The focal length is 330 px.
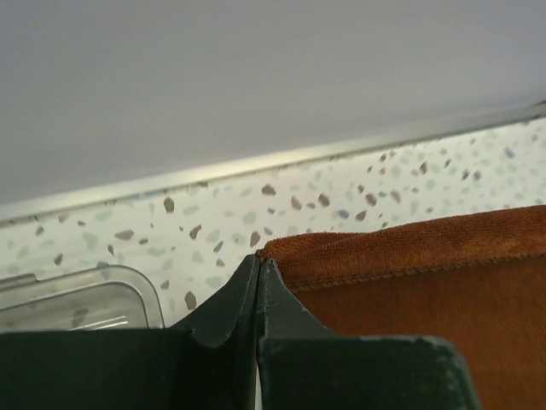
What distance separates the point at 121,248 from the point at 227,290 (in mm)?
329

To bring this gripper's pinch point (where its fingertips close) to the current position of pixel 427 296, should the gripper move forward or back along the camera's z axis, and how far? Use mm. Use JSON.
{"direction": "forward", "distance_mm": 19}

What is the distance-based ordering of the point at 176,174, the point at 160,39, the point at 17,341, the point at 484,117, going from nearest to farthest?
the point at 17,341, the point at 160,39, the point at 176,174, the point at 484,117

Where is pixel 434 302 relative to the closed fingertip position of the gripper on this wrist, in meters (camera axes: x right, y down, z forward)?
(0.088, 0.024, 0.020)

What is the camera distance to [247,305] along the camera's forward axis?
0.298ft

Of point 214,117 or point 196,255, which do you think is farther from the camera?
point 196,255

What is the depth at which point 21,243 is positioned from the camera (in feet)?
1.192

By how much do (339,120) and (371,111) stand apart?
48 mm

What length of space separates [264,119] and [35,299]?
0.318 m

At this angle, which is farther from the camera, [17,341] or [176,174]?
[176,174]

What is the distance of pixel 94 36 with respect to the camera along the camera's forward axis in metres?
0.226

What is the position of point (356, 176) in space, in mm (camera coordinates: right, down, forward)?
(112, -45, 481)

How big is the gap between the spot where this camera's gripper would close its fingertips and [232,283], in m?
0.040

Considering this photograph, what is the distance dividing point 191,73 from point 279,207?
20.7 centimetres

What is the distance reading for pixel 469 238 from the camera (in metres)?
0.161

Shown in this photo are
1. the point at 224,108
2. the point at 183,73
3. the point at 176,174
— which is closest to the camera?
the point at 183,73

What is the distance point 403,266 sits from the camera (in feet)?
0.529

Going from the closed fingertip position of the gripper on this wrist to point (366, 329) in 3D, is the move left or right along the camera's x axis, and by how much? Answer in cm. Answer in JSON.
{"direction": "right", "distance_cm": 5.2}

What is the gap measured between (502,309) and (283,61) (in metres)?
0.259

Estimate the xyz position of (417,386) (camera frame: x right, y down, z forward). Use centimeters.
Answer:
(1.3, 1.6, 3.0)

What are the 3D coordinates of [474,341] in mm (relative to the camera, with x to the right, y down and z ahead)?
(104, 70, 174)

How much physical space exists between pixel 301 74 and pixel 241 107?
0.072 metres

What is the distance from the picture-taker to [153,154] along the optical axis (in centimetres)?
39.0

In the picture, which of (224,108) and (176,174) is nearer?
(224,108)

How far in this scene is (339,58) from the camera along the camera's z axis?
32.9 centimetres

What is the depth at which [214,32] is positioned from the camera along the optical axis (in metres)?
0.255

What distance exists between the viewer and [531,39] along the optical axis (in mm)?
408
